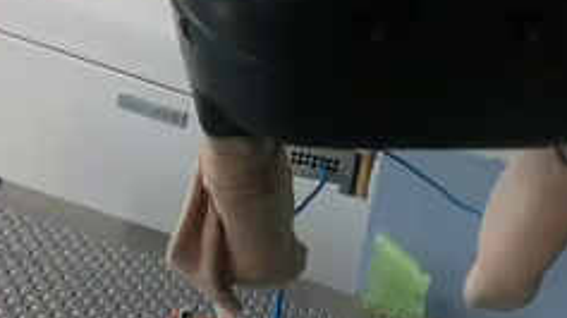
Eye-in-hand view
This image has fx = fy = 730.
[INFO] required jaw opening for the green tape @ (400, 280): 7.0 cm
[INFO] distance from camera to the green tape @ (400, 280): 83.7 cm
